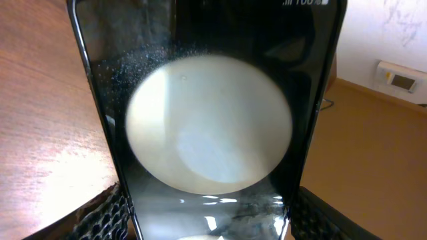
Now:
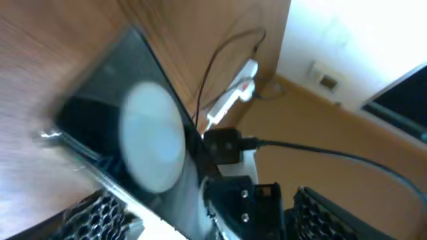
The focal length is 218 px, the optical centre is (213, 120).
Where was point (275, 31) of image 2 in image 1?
hidden
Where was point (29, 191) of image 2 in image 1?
hidden
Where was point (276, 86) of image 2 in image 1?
[338, 91]
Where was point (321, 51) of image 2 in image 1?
[385, 48]
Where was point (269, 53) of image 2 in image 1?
hidden
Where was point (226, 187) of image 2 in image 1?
moved
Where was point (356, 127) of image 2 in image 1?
out of view
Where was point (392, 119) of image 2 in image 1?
out of view
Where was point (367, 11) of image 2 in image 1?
out of view
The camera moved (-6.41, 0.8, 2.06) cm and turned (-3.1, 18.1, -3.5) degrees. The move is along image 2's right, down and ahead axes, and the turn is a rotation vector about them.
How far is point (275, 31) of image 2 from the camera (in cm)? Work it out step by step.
Match in image 1: hidden, so can't triangulate
Estimated depth ≈ 67.0 cm
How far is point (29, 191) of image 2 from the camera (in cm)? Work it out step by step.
Match in image 1: hidden, so can't triangulate
Estimated depth ≈ 25.2 cm
